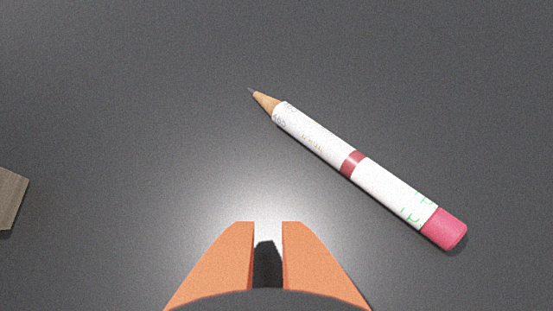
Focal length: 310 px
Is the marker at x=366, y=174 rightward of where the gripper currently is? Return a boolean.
True
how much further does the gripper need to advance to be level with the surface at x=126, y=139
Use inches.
2.5 inches.
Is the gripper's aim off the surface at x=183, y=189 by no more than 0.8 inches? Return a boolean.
False
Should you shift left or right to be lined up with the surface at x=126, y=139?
Left.
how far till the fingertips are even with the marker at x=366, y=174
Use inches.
0.4 inches.
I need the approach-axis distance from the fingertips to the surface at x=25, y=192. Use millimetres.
51 millimetres.
